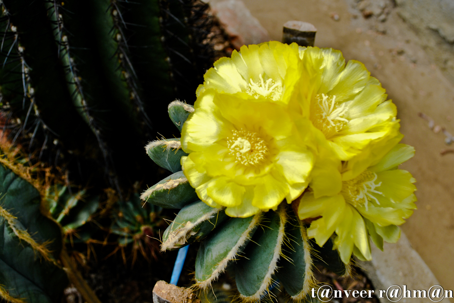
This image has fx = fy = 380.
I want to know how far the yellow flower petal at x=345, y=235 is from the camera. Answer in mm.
Around 142 millimeters.
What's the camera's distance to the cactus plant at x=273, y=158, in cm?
It's 14.6 centimeters away.
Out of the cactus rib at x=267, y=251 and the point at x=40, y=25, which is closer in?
The cactus rib at x=267, y=251 is the nearer one.
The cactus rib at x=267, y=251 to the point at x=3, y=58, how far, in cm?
Just about 19.6 centimeters.
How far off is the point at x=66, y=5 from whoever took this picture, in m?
About 0.217 meters.
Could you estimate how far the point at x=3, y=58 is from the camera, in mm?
Depth: 230 millimeters.
